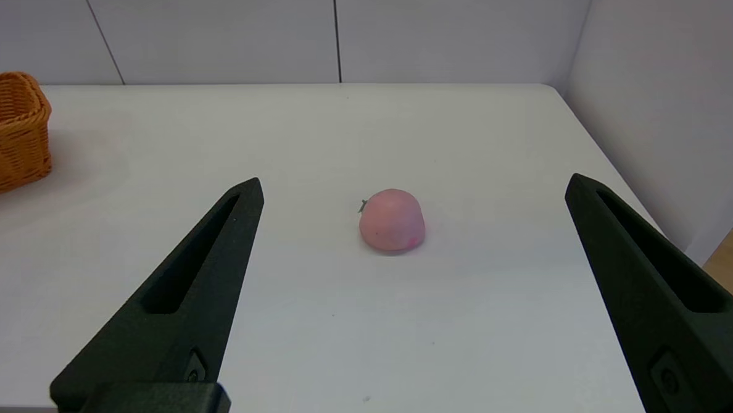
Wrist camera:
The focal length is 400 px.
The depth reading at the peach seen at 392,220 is 34cm.
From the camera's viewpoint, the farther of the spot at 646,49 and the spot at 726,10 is the spot at 646,49.
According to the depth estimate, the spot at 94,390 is 6cm from the camera.
